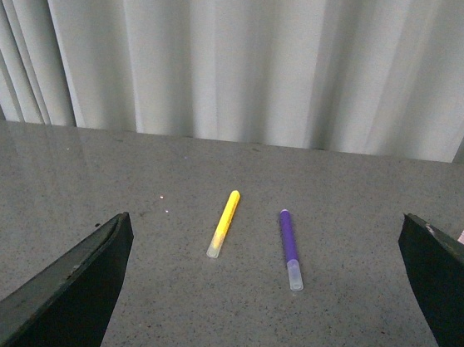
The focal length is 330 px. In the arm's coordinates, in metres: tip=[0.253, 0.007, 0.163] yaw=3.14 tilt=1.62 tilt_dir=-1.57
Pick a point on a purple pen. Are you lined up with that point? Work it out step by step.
Purple pen: pixel (288, 243)
Spot straight below the gripper: below the image
Offset right in the image ~ 0.075 m
Offset up in the image ~ 0.264 m
Image right, in the arm's axes = (cos(yaw), sin(yaw)) = (cos(3.14), sin(3.14)) = (-1.000, 0.002)
Image up, in the arm's axes = (-sin(yaw), cos(yaw)) = (-0.002, -1.000)
Move = offset right * image right + offset up * image up = 0.075 * (-1.000, 0.002) + 0.264 * (-0.002, -1.000) = (-0.076, -0.264) m
Target = tip + move = (0.253, 0.007) + (-0.076, -0.264) = (0.177, -0.257) m
Distance to move = sqrt((-0.076)**2 + (-0.264)**2) = 0.275 m
Lined up (within 0.02 m)? 0.275 >= 0.02, so no
